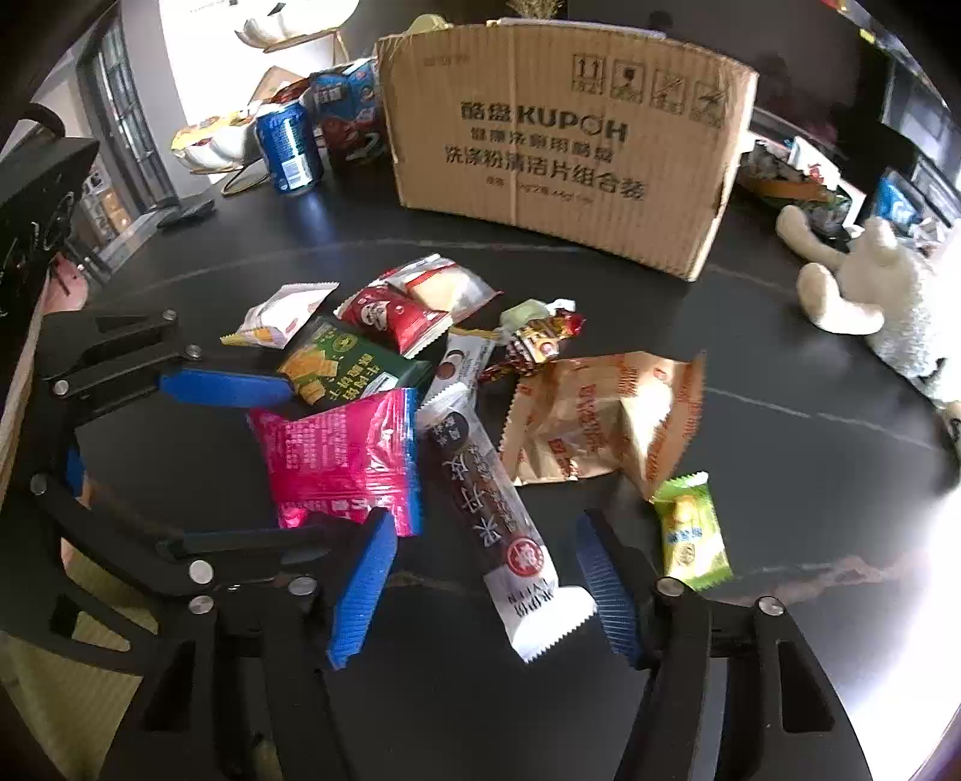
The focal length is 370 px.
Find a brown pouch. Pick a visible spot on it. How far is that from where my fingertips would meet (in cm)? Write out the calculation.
Where the fingertips would meet: pixel (489, 515), depth ≈ 12.9 cm
Brown pouch: pixel (629, 410), depth ≈ 11.8 cm
Ahead = object depth − fingertip depth = 11.8 − 12.9 = -1.1 cm
Right of the fingertips ≈ 4.7 cm
Down from the fingertips ≈ -3.7 cm
Straight-line distance = √(ahead² + right² + down²) = √((-1.1)² + 4.7² + (-3.7)²) = 6.1 cm
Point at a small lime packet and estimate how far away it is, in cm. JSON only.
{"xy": [695, 557], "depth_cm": 11.9}
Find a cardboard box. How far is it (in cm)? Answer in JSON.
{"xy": [599, 136], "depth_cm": 15.6}
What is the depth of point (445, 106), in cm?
17.5
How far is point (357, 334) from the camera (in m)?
0.20
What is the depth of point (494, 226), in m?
0.25
